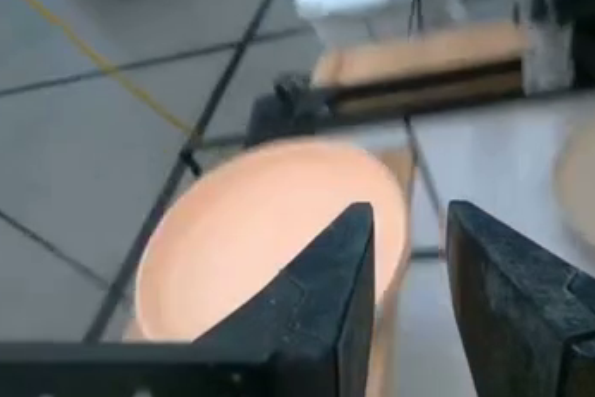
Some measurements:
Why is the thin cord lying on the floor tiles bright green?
The thin cord on the floor isn't bright green; it's yellow.
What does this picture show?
A dark two-jawed gripper is held over a round peach-coloured dish, with grey tiles, a yellow cord and some blurry objects in the background.
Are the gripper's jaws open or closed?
Open
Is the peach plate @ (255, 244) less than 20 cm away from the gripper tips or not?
No
